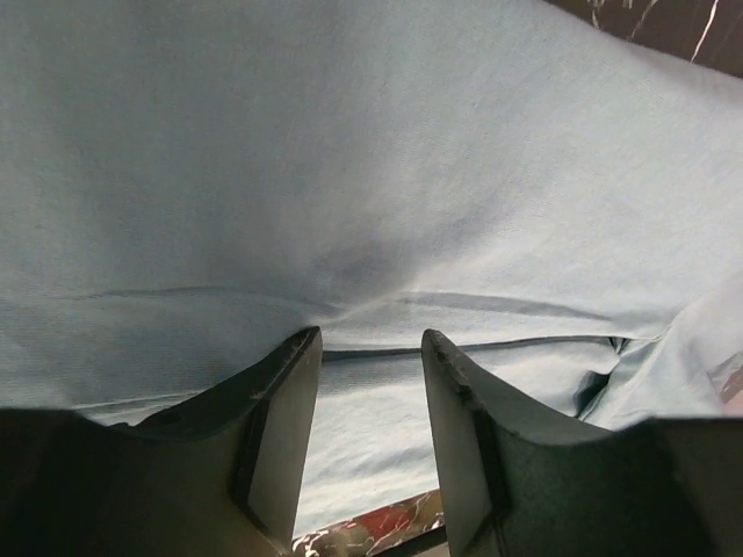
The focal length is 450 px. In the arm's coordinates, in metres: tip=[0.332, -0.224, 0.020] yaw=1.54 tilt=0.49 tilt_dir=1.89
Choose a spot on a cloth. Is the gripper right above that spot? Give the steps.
Cloth: at (233, 174)
Where the gripper would land: (355, 323)
Offset right in the image ≈ -0.030 m
Offset up in the image ≈ 0.062 m
Image right, in the arm's axes = (cos(yaw), sin(yaw)) = (cos(1.54), sin(1.54)) = (0.031, 1.000)
Image up, in the arm's axes = (-sin(yaw), cos(yaw)) = (-1.000, 0.031)
Move = offset right × image right + offset up × image up = -0.030 × (0.031, 1.000) + 0.062 × (-1.000, 0.031) = (-0.063, -0.028) m
New position = tip + move = (0.332, -0.224) + (-0.063, -0.028) = (0.269, -0.252) m
Length of the move = √((-0.063)² + (-0.028)²) = 0.069 m
Lined up (within 0.02 m)? 0.069 ≥ 0.02, so no
